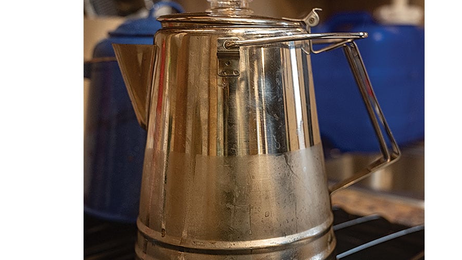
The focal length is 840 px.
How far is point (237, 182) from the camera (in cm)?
64.3
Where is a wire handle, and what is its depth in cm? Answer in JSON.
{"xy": [360, 82], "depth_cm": 70.6}
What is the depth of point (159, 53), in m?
0.664
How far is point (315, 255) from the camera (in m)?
0.684
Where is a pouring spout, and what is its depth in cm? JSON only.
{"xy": [137, 74], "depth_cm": 70.1}
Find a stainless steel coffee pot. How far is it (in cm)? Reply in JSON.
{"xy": [235, 158], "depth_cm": 64.0}
